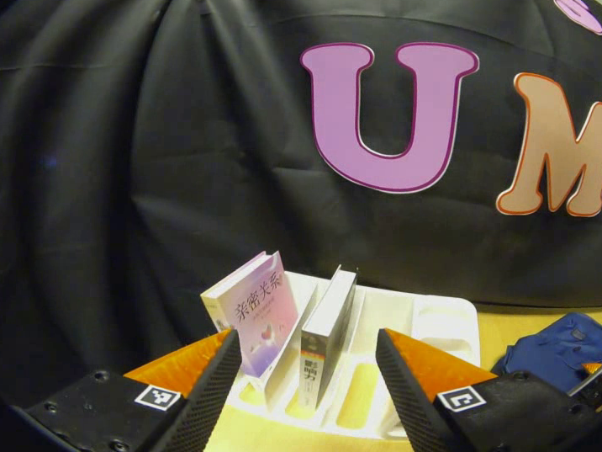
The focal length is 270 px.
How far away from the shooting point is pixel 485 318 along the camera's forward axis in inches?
20.92

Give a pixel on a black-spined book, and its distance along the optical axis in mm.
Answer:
(324,332), 249 mm

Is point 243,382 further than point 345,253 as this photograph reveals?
No

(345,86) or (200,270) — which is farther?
(200,270)

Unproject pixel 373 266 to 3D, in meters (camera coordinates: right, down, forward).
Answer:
(0.173, 0.111, 0.620)

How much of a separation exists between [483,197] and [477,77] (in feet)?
0.817

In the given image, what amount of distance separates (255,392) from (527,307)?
2.395ft

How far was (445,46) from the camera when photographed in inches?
10.32

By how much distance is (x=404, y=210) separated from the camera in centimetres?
49.2

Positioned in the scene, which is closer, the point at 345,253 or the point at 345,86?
the point at 345,86

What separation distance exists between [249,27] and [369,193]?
458 millimetres

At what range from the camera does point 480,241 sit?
46.3 centimetres

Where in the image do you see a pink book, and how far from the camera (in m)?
(250, 311), 0.337 m

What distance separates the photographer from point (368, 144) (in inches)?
17.64

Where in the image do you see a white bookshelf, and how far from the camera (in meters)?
(438, 319), 0.339 meters

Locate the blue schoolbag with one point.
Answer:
(556, 343)

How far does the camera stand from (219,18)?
14.54 inches

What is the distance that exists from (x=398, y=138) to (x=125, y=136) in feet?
1.646

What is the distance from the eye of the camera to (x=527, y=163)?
342mm

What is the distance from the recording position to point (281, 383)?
376mm

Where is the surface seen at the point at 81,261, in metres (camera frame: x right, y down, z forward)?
(-0.413, 0.081, 0.379)
